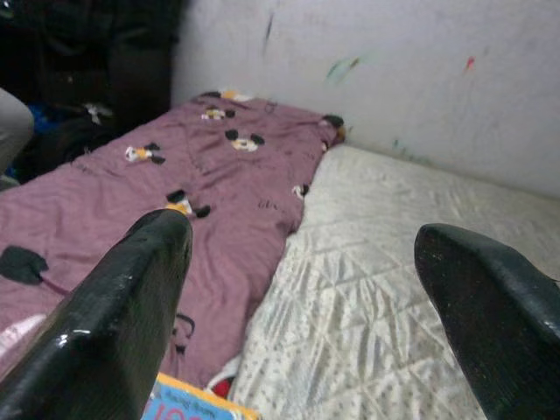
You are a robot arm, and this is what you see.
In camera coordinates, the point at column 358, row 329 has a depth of 61 cm.
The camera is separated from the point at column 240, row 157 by 108 cm.
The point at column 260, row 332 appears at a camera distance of 57 cm.
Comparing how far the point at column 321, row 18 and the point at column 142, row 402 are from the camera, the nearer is the point at column 142, row 402.
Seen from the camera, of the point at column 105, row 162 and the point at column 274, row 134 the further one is the point at column 274, row 134.
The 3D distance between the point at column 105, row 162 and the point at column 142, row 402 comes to 99 cm.
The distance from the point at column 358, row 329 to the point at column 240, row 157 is 65 cm.
